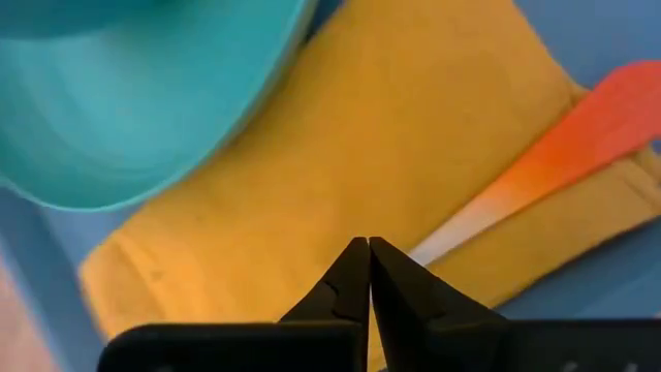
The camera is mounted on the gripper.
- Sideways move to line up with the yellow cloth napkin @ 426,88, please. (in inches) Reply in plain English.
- Lining my fingers up with the yellow cloth napkin @ 426,88 takes a sideways move of 0.8in right.
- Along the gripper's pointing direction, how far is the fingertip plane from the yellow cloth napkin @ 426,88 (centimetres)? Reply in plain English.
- For the fingertips to be even with the yellow cloth napkin @ 426,88, the arm must advance 1.7cm.
